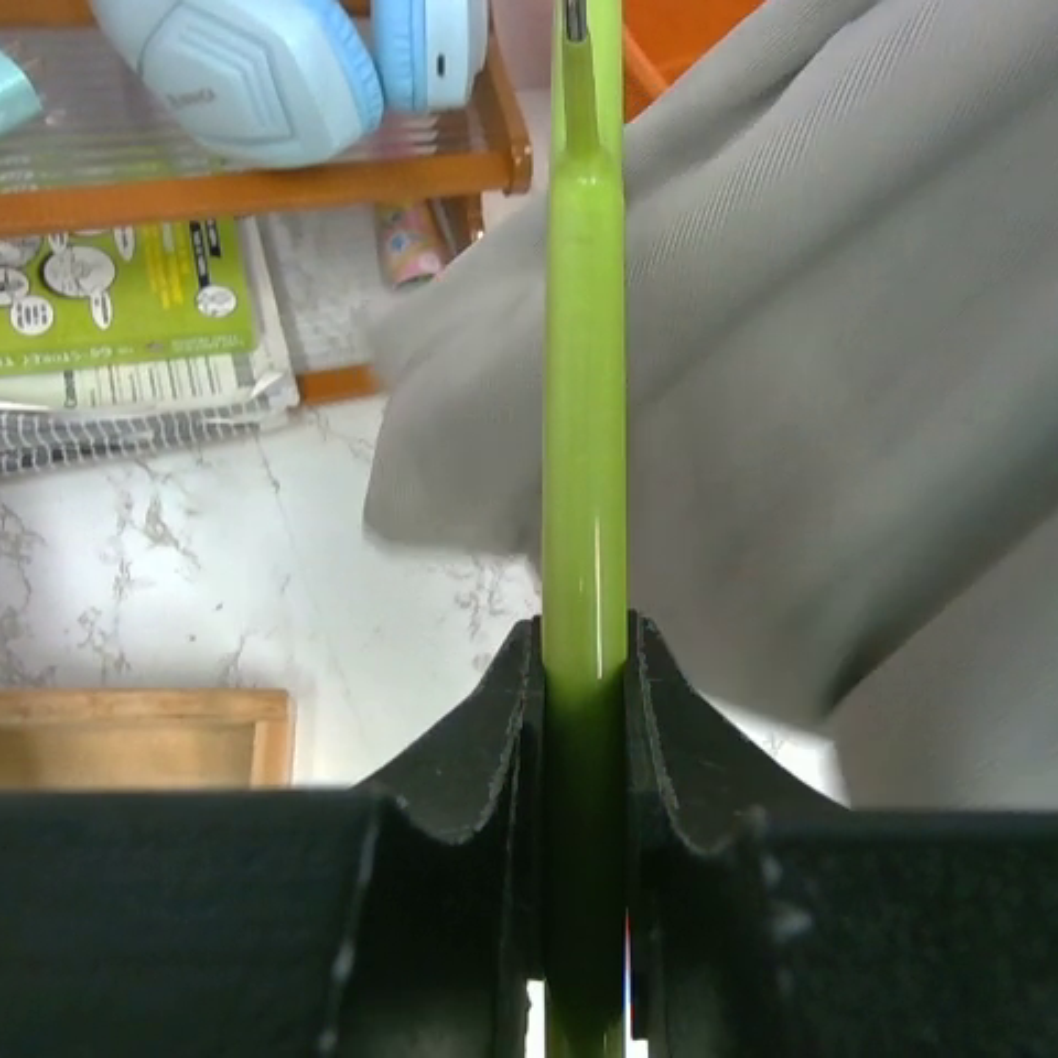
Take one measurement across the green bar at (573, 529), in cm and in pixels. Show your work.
Actual span ≈ 1.1 cm
Edges: (543, 529), (624, 529)
Span in the image = 624 − 543 = 81 px
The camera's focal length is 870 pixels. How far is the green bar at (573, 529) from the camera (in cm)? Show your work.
Distance from the camera = focal length × actual span / span in the image = 870 × 1.1 / 81 = 11.8 cm
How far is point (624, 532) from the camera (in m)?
0.12
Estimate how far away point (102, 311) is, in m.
0.48
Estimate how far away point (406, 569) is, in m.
0.55
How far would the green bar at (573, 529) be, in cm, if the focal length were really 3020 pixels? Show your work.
Distance from the camera = focal length × actual span / span in the image = 3020 × 1.1 / 81 = 41.0 cm
